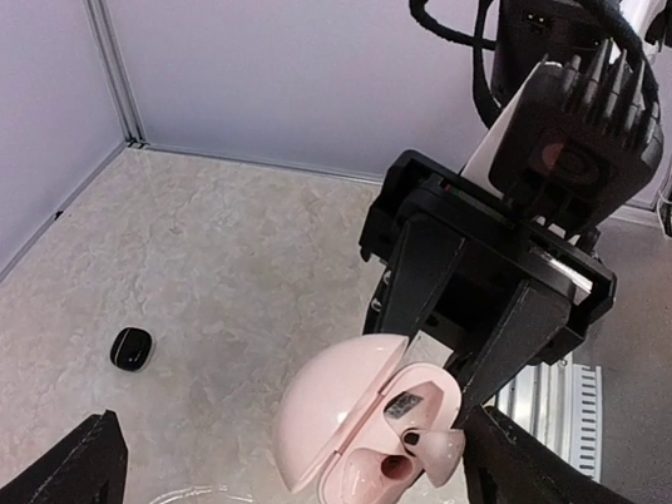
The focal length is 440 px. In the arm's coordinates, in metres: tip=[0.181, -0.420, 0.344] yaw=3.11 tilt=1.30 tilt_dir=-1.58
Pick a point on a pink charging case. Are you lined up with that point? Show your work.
Pink charging case: pixel (350, 410)
Spot straight below the gripper: (291, 439)
Error right in the picture ~ 0.013 m
Error up in the picture ~ 0.003 m
Picture right, in the arm's axes = (cos(yaw), sin(yaw)) = (cos(3.11), sin(3.11)) = (-1.000, 0.032)
Picture up, in the arm's axes = (-sin(yaw), cos(yaw)) = (-0.032, -1.000)
Move = error right * picture right + error up * picture up = 0.013 * (-1.000, 0.032) + 0.003 * (-0.032, -1.000) = (-0.013, -0.003) m
Goal = tip + move = (0.181, -0.420) + (-0.013, -0.003) = (0.168, -0.423) m
Length of the move = sqrt((-0.013)**2 + (-0.003)**2) = 0.013 m
Lined up (within 0.02 m)? 0.013 < 0.02, so yes
